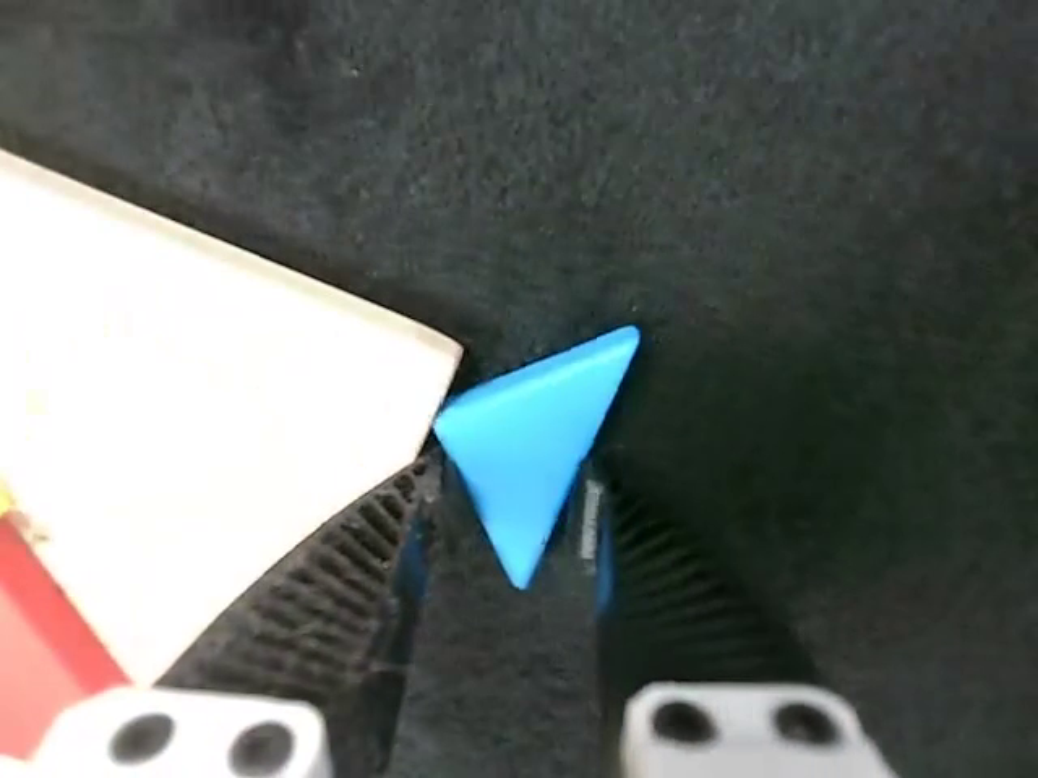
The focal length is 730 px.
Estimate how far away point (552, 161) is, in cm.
11.0
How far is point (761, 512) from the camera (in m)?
0.13
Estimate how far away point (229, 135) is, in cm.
10.9
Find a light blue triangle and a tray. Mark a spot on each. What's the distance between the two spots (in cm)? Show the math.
Light blue triangle: pixel (536, 423), depth ≈ 11.6 cm
Tray: pixel (195, 375), depth ≈ 11.9 cm
Difference in the image plane ≈ 5.6 cm
Depth difference = 11.9 - 11.6 = 0.3 cm
Distance = √(difference in the image plane² + depth difference²) = √(5.6² + 0.3²) = 5.6 cm
